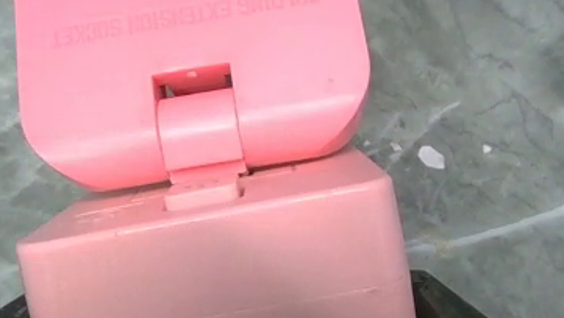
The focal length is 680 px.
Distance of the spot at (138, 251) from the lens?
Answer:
approx. 9.9 centimetres
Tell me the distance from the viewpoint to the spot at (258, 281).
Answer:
approx. 9.9 centimetres
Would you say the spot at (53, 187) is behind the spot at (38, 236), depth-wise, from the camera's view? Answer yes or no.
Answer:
yes
